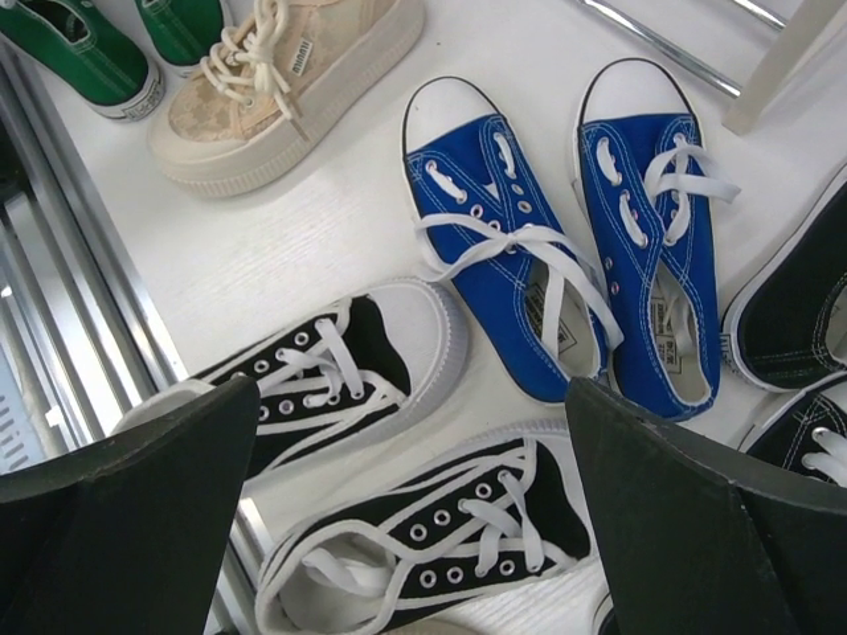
If motion from the blue sneaker at pixel (490, 230)'s position to the beige sneaker at pixel (271, 89)'s position continued one more equal step, would it end up to the left or right of the beige sneaker at pixel (271, 89)? Answer: Left
Is it untrue that the blue sneaker at pixel (490, 230) is not left of the beige sneaker at pixel (271, 89)? Answer: No
